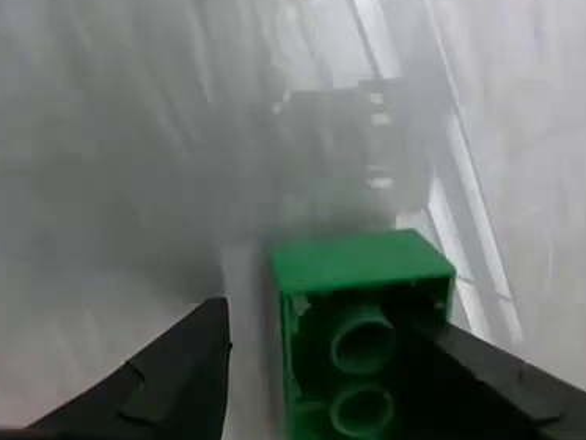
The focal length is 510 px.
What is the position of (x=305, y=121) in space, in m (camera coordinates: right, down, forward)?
(0.002, -0.020, 0.106)

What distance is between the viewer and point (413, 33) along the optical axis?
4.05 inches

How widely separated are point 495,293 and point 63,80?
0.110m

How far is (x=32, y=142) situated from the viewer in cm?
9.7

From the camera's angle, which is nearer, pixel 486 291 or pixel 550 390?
pixel 550 390

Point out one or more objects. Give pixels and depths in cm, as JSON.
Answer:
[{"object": "long green block", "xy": [354, 363], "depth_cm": 9.7}]

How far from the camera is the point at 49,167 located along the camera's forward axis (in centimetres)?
10.0

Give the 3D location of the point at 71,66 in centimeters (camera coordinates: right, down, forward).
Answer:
(-4.2, -2.9, 9.4)

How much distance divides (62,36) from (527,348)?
0.133 metres

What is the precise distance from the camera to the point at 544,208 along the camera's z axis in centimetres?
12.4

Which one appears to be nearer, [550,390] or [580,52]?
[550,390]

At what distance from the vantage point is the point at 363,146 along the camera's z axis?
0.110m

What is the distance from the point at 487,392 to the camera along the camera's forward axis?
0.069 m

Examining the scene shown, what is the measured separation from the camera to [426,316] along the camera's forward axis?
0.312 feet

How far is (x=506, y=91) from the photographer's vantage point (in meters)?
0.111

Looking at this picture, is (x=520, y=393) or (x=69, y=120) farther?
(x=69, y=120)

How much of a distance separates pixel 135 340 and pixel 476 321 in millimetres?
85

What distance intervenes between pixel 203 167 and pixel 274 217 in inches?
0.75
